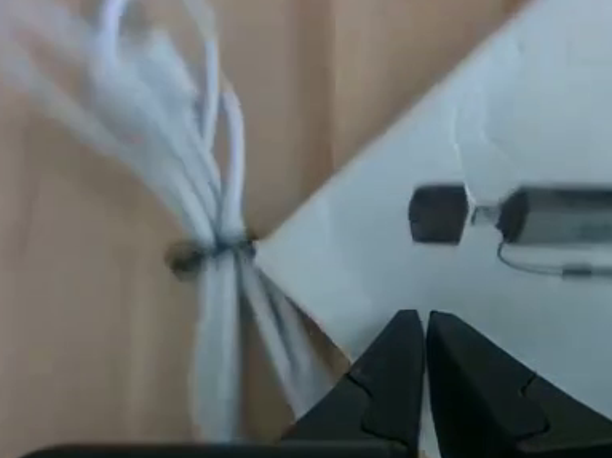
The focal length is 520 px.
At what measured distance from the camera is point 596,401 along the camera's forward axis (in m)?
0.098

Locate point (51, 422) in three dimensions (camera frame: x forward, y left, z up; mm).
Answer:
(117, 53, -41)

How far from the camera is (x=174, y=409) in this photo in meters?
0.113

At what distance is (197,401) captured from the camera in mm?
112

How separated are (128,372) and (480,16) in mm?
111

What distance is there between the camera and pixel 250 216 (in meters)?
0.117

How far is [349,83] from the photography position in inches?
4.67

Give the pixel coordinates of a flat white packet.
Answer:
(596, 219)

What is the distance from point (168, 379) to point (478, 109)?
0.288 feet

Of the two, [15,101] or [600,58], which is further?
[15,101]

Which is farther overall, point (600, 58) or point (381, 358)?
point (600, 58)

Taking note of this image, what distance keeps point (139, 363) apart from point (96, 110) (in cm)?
5.7

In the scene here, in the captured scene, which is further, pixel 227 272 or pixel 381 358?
pixel 227 272

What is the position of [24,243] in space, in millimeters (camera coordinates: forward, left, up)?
(123, 61, -3)

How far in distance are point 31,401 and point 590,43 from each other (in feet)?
0.469

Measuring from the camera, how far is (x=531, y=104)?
107 mm

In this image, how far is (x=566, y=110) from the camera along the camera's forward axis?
0.106m

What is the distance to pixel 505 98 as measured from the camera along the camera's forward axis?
108 millimetres

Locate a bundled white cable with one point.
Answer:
(203, 252)
